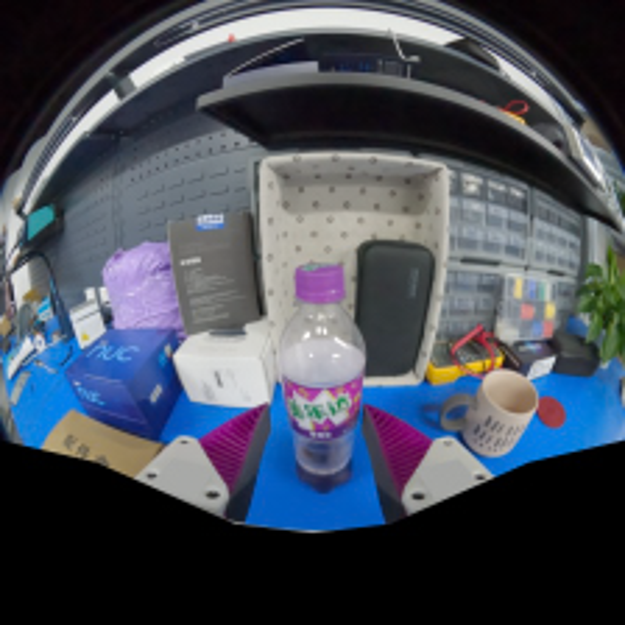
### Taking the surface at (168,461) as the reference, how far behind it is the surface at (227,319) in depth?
approximately 32.5 cm

